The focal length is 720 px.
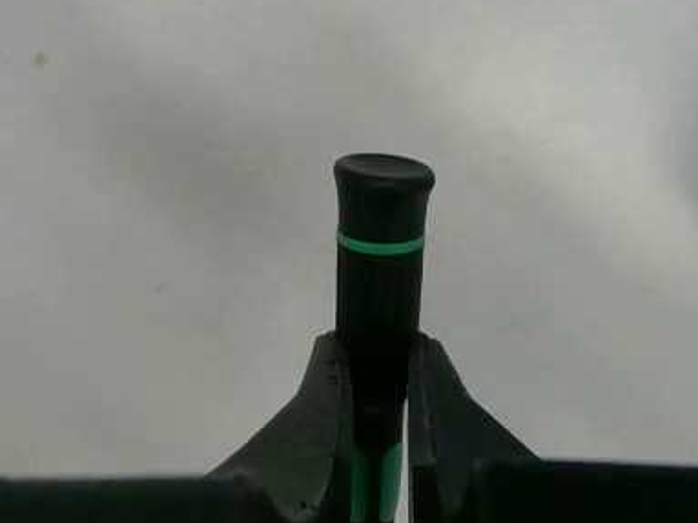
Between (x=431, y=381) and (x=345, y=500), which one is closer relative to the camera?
(x=345, y=500)

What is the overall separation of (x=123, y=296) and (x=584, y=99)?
190mm

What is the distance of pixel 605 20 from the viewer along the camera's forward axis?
25.8 centimetres

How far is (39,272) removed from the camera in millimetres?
279

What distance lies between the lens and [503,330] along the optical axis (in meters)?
0.279

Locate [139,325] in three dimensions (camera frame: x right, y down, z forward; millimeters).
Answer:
(-81, 24, 282)

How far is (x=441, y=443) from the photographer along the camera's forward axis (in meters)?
0.089

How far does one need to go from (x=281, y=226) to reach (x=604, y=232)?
124mm

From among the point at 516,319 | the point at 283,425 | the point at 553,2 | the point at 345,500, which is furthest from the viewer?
the point at 516,319

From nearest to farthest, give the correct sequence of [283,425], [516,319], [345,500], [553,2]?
1. [345,500]
2. [283,425]
3. [553,2]
4. [516,319]

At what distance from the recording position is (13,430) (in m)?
0.290

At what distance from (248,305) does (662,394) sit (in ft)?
0.551

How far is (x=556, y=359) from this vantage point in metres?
0.280

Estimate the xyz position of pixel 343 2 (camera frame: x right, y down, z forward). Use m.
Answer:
(-0.002, -0.094, 0.259)

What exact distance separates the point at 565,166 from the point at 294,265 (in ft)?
0.361

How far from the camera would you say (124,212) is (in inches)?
10.81

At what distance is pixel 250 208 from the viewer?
0.273 meters

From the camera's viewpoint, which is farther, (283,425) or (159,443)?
(159,443)

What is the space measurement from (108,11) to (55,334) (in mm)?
123

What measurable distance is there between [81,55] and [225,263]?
0.092 meters

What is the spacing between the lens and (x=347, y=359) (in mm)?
130

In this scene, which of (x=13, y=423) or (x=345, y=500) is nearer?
(x=345, y=500)

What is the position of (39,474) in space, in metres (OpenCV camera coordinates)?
(-0.123, 0.085, 0.293)
